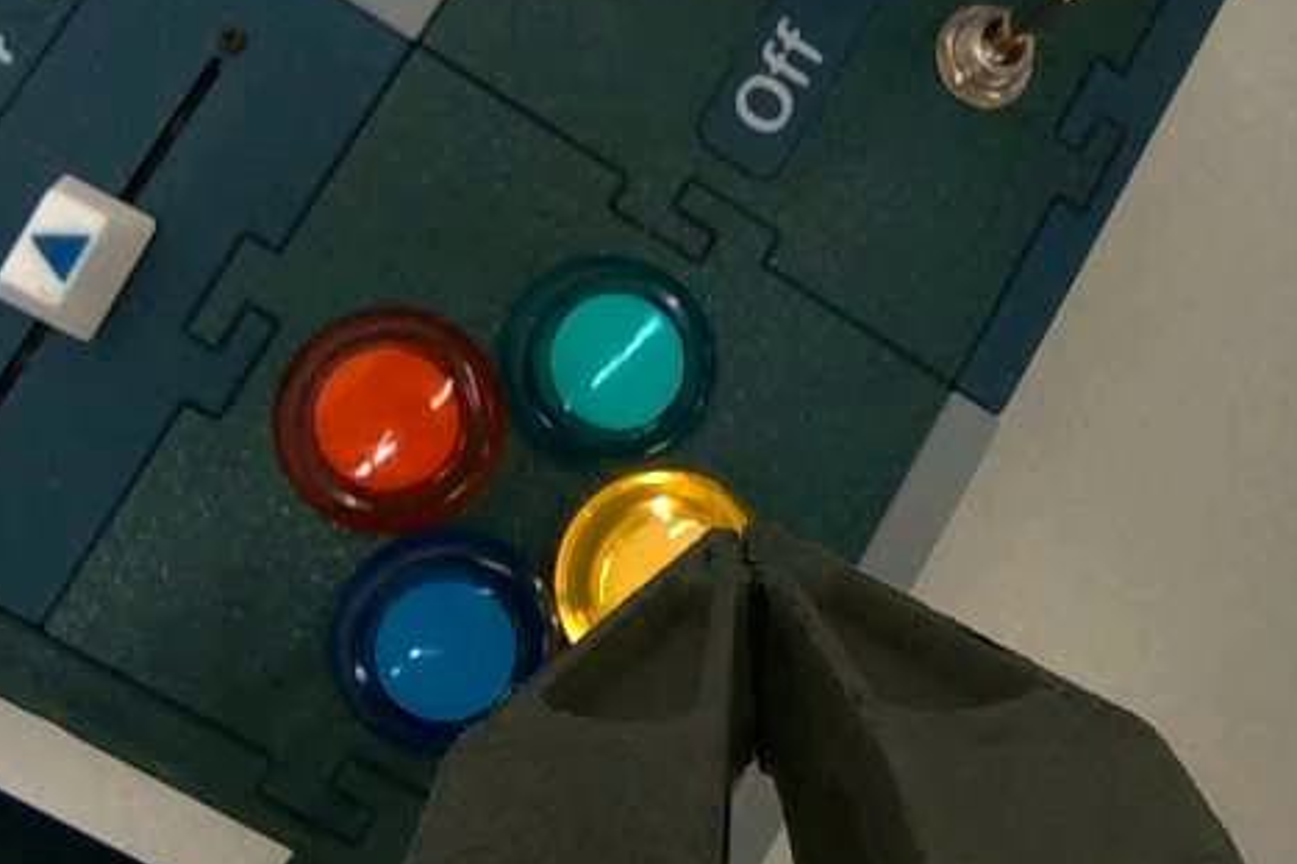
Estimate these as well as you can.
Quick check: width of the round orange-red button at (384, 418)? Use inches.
1.3 inches
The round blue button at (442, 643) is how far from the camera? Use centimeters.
Around 16.9 centimeters.
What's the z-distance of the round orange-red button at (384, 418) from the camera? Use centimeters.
Depth: 16.9 centimeters.
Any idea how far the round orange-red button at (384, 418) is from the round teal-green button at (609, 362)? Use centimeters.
I'd say 3.3 centimeters.
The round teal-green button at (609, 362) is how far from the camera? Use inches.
6.9 inches, roughly.
